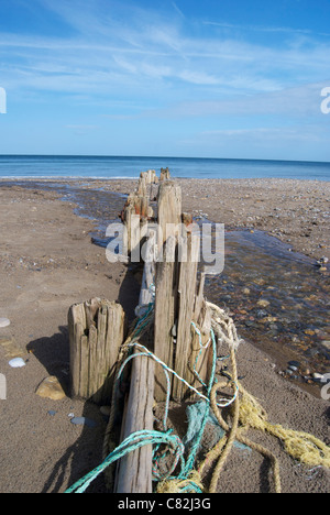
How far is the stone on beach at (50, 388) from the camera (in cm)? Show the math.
Edges: (35, 392), (65, 393)
True size ~ 27.2 cm
Size in pixels = sqrt((65 - 35)**2 + (393 - 392)**2) = 30 px
Focal length ~ 330 px
Depth = focal length * true size / size in pixels = 330 * 27.2 / 30 = 299.2 cm
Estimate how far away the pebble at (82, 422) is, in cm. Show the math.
Edges: (70, 420), (95, 423)
True size ~ 20.7 cm
Size in pixels = sqrt((95 - 70)**2 + (423 - 420)**2) = 25 px
Depth = focal length * true size / size in pixels = 330 * 20.7 / 25 = 273.2 cm
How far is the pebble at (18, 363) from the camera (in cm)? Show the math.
Edges: (8, 363), (25, 362)
True size ~ 17.6 cm
Size in pixels = sqrt((25 - 8)**2 + (363 - 362)**2) = 17 px
Depth = focal length * true size / size in pixels = 330 * 17.6 / 17 = 341.6 cm
